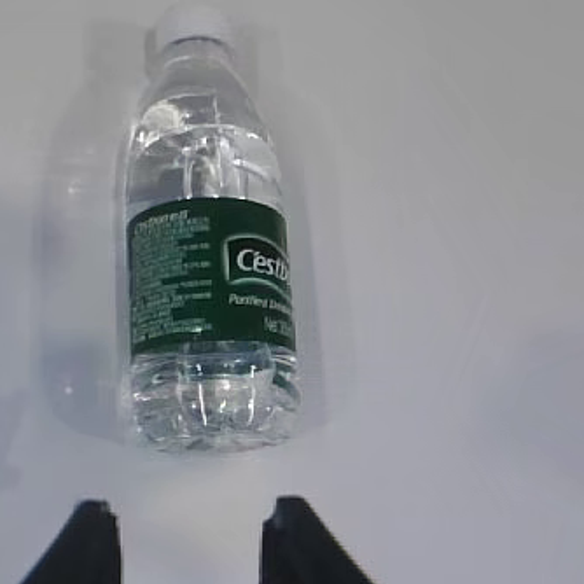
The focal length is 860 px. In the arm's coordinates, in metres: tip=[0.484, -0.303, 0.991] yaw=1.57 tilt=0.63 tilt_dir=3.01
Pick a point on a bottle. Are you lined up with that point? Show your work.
Bottle: pixel (214, 352)
Going straight down, the gripper lands at: (127, 519)
Gap right in the picture ≈ 0.026 m
Gap up in the picture ≈ 0.055 m
Picture right, in the arm's axes = (cos(yaw), sin(yaw)) = (cos(1.57), sin(1.57)) = (0.001, 1.000)
Picture up, in the arm's axes = (-sin(yaw), cos(yaw)) = (-1.000, 0.001)
Move = gap right * picture right + gap up * picture up = 0.026 * (0.001, 1.000) + 0.055 * (-1.000, 0.001) = (-0.055, 0.026) m
Goal = tip + move = (0.484, -0.303) + (-0.055, 0.026) = (0.429, -0.277) m
Length of the move = sqrt((-0.055)^2 + 0.026^2) = 0.061 m
Lined up (within 0.02 m)? 0.061 >= 0.02, so no
